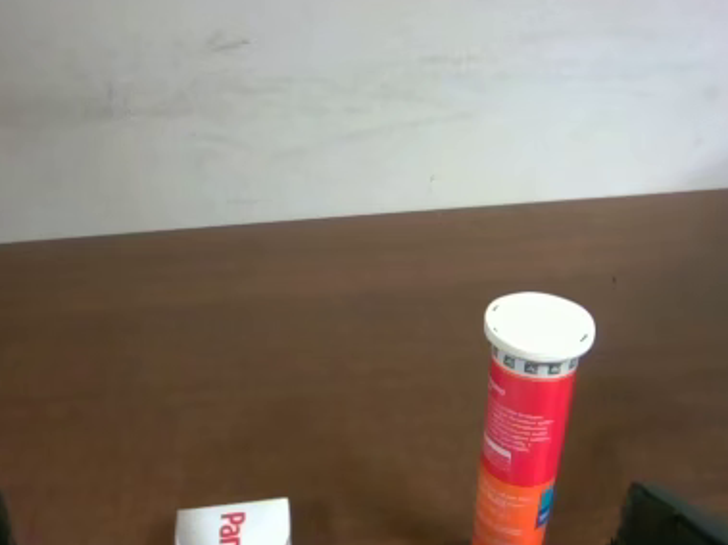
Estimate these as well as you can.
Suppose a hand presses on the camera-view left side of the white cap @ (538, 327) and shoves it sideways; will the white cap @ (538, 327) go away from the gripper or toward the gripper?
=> away from the gripper
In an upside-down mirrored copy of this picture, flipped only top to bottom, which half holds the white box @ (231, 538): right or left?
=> left
